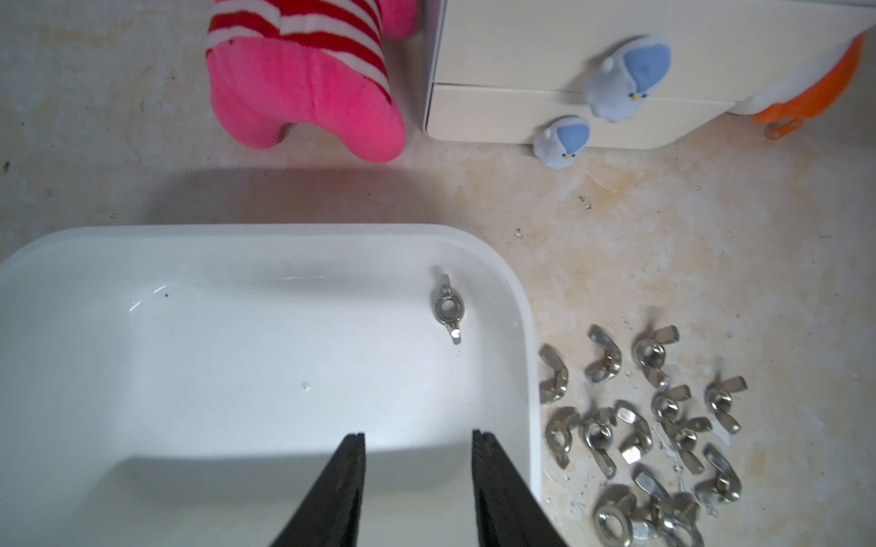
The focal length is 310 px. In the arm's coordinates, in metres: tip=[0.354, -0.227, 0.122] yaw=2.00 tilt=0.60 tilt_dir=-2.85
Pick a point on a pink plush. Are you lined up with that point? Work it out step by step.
Pink plush: at (296, 65)
Where the gripper would land, going straight down: (412, 379)
Gap right in the image ~ -0.054 m
Gap up in the image ~ 0.139 m
Image right, in the arm's axes = (cos(yaw), sin(yaw)) = (cos(2.00), sin(2.00)) = (-0.416, 0.909)
Image up, in the arm's axes = (-sin(yaw), cos(yaw)) = (-0.909, -0.416)
Move = gap right * image right + gap up * image up = -0.054 * (-0.416, 0.909) + 0.139 * (-0.909, -0.416) = (-0.104, -0.107) m
New position = tip + move = (0.354, -0.227) + (-0.104, -0.107) = (0.250, -0.334) m
Length of the move = sqrt((-0.104)**2 + (-0.107)**2) = 0.149 m
Lined up (within 0.02 m)? 0.149 >= 0.02, so no
